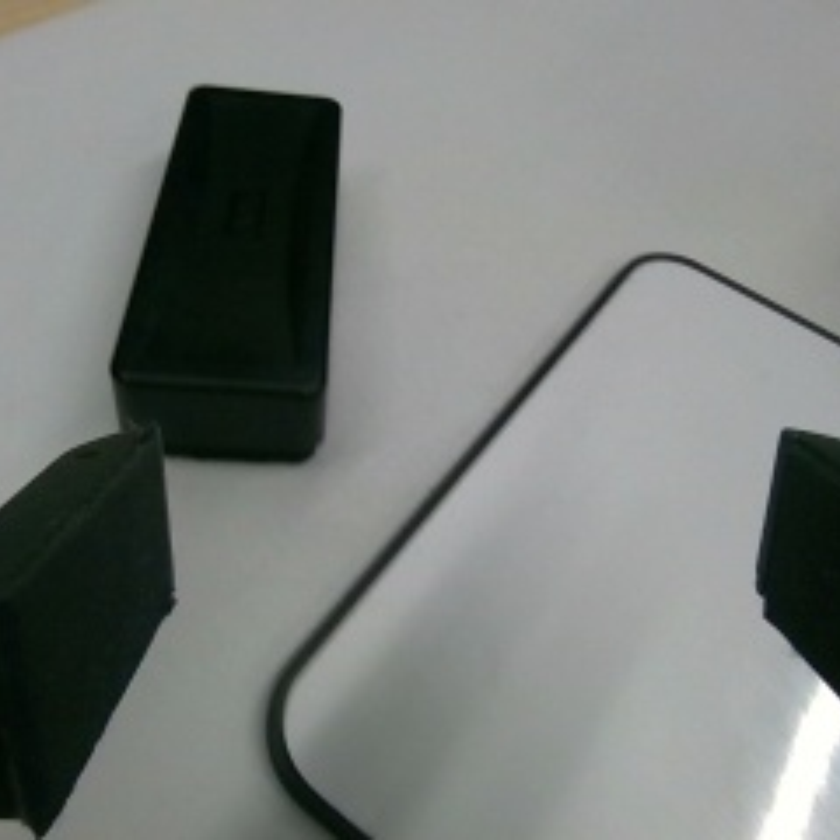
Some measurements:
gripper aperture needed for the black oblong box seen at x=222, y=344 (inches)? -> 1.9 inches
